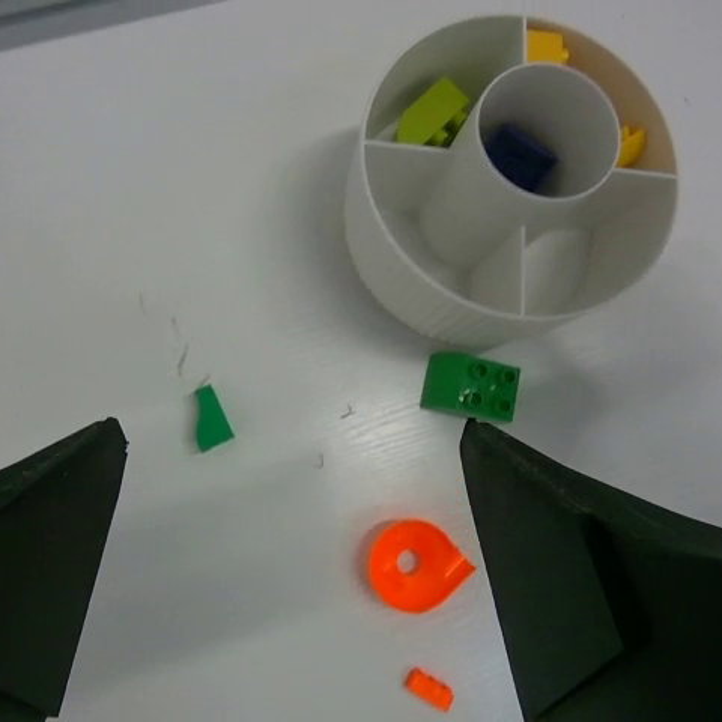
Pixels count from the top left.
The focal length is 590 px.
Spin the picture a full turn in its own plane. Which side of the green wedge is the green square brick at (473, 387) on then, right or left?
right
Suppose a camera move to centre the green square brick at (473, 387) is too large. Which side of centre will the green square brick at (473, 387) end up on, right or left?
left
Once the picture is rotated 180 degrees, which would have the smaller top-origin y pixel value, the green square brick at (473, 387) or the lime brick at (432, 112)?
the green square brick
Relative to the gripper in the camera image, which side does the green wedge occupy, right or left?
left
